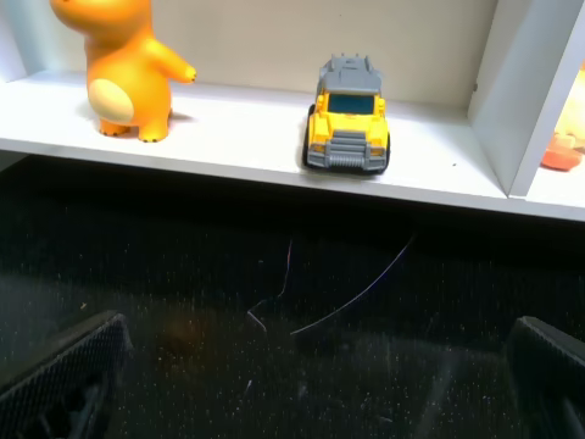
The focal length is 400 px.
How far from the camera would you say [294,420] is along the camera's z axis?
0.238m

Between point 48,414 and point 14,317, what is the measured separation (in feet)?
0.930

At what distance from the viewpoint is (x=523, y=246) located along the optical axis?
38.9cm

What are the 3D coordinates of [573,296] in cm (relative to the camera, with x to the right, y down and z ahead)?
(24.1, 6.6, 33.4)

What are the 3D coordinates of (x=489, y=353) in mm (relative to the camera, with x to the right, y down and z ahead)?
(142, 96, 283)

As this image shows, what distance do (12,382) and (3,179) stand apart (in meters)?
0.501

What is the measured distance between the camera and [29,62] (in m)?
0.483

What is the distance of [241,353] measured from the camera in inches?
10.89

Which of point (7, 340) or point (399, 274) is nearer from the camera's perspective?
point (7, 340)

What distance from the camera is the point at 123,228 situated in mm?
393

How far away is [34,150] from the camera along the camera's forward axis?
33.3cm

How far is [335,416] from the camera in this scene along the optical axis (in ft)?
0.789

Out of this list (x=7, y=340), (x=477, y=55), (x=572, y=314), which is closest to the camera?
(x=7, y=340)

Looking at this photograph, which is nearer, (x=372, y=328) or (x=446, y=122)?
(x=372, y=328)

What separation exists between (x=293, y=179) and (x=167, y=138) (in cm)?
12.2

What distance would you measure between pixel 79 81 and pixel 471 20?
443 millimetres

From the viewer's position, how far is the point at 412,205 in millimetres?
441

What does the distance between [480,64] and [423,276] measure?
23.5 centimetres

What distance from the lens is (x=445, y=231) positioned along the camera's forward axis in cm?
40.6

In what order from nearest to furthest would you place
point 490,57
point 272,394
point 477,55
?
point 272,394 < point 490,57 < point 477,55

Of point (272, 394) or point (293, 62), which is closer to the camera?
point (272, 394)

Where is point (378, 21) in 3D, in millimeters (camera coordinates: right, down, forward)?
(90, -206, 410)
